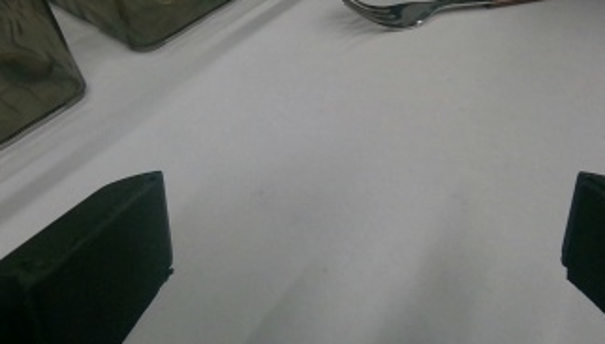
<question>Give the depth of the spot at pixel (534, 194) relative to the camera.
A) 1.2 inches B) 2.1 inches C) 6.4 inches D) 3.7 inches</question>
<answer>C) 6.4 inches</answer>
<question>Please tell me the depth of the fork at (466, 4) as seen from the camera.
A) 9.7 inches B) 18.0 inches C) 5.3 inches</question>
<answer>A) 9.7 inches</answer>
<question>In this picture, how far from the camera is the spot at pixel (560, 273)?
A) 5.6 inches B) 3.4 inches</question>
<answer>A) 5.6 inches</answer>
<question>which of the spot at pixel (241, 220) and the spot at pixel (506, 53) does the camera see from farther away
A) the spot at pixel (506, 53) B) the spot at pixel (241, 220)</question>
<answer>A) the spot at pixel (506, 53)</answer>
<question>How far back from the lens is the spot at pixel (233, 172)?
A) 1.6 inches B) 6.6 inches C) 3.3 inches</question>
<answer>B) 6.6 inches</answer>
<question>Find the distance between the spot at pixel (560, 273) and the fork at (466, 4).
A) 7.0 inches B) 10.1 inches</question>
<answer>A) 7.0 inches</answer>
